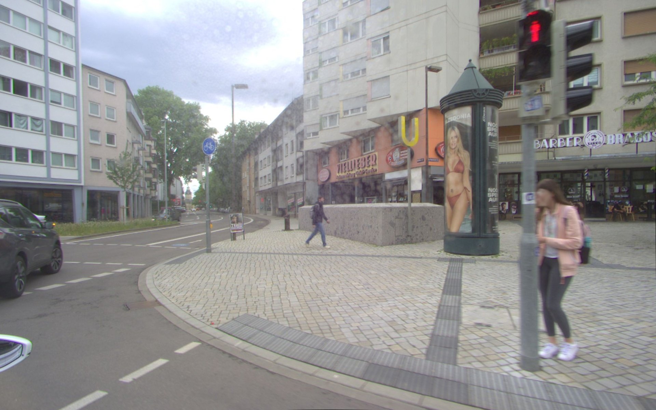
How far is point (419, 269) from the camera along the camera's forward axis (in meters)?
7.75

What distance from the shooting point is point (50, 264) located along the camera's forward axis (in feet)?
26.6

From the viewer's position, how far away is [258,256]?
1056 centimetres

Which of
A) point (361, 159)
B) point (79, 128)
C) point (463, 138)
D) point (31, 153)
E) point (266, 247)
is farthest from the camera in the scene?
point (79, 128)

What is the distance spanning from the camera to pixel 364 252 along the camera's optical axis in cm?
1050

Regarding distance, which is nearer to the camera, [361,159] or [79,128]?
[361,159]

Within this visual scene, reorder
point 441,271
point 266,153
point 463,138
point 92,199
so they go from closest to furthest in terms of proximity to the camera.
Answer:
point 441,271 < point 463,138 < point 92,199 < point 266,153

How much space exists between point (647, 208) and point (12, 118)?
47.5 m

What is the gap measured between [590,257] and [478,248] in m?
6.10

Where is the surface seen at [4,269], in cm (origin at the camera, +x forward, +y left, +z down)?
(537, 519, 89)

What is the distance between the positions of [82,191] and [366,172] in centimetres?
2924

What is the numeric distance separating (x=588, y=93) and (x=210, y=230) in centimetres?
2286

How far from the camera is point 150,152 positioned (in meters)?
56.2

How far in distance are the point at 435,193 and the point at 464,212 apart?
629 inches

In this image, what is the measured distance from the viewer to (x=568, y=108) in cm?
296

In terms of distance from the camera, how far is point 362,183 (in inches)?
1136

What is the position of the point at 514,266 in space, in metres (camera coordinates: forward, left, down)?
(7.95, -4.41, 1.26)

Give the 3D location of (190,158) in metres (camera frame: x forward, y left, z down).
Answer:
(74.99, 30.82, -11.33)

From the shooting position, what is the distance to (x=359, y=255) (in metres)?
10.00

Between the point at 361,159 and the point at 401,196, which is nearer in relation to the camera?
the point at 401,196

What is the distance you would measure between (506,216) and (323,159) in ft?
63.7

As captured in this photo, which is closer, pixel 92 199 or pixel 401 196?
pixel 401 196

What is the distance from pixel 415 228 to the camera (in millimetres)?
12410
